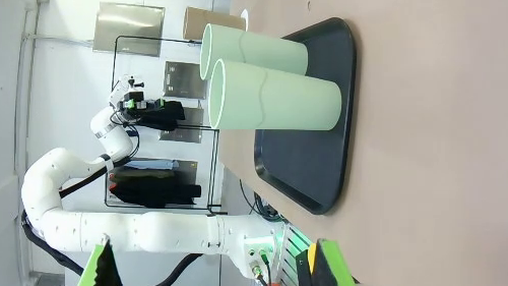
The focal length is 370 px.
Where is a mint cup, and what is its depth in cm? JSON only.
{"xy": [251, 97], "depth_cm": 41.6}
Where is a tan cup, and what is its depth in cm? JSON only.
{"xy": [190, 27], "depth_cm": 90.4}
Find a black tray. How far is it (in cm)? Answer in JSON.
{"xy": [301, 163], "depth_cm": 56.0}
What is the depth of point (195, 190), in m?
4.151
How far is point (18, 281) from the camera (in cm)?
383.4
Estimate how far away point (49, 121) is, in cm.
409.6
